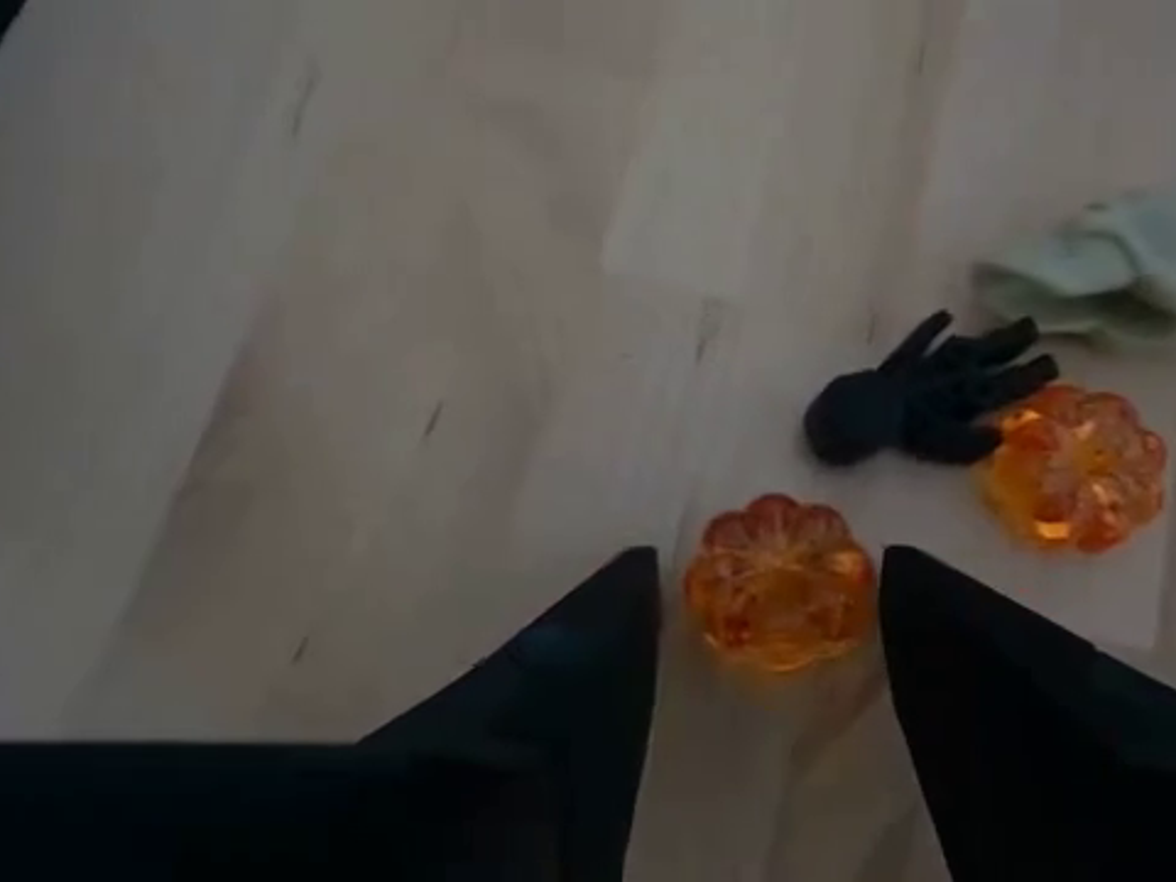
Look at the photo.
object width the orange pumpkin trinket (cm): 2
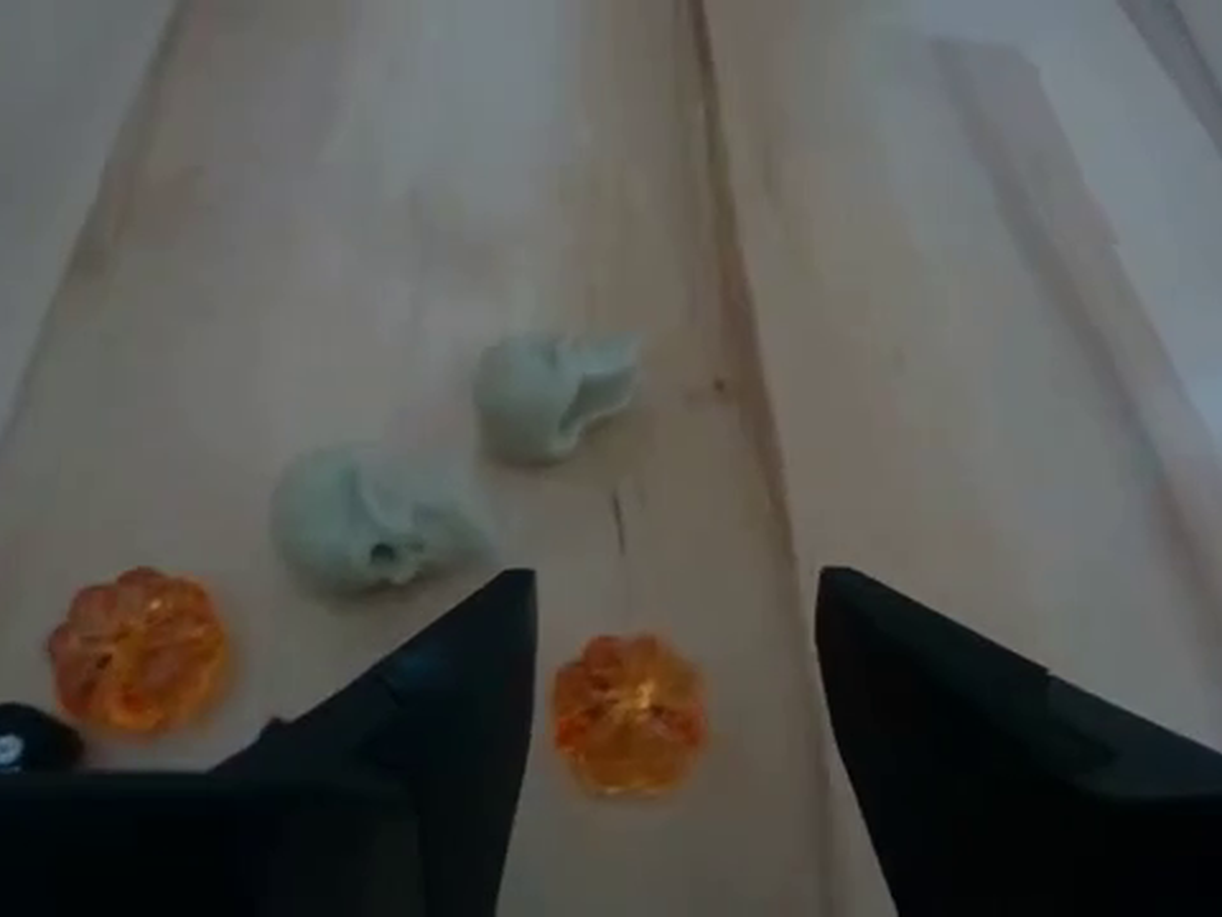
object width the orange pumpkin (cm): 2
